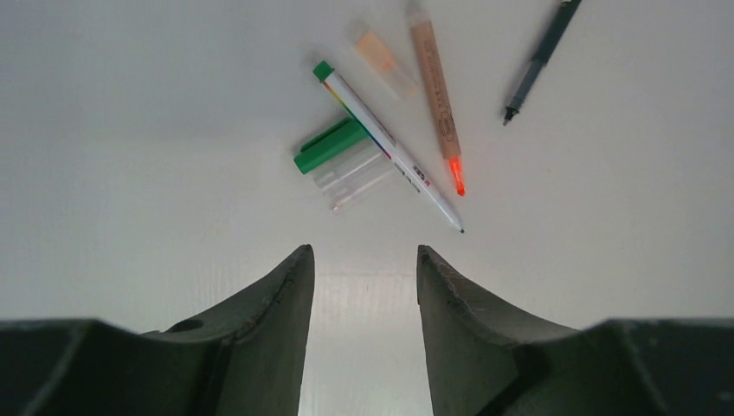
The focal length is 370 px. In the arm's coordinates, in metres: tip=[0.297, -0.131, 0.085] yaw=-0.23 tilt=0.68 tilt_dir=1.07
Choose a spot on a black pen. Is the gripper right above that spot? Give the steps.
Black pen: at (559, 23)
Where the gripper would land: (339, 210)
Error right in the image: about 0.130 m
Error up in the image: about 0.106 m
Image right, in the arm's axes = (cos(yaw), sin(yaw)) = (cos(-0.23), sin(-0.23)) = (0.974, -0.228)
Image up, in the arm's axes = (-sin(yaw), cos(yaw)) = (0.228, 0.974)
Move = error right * image right + error up * image up = 0.130 * (0.974, -0.228) + 0.106 * (0.228, 0.974) = (0.151, 0.074) m
Goal = tip + move = (0.297, -0.131) + (0.151, 0.074) = (0.448, -0.057) m
Distance to move = sqrt(0.151^2 + 0.074^2) = 0.168 m
Lined up (within 0.02 m)? 0.168 >= 0.02, so no
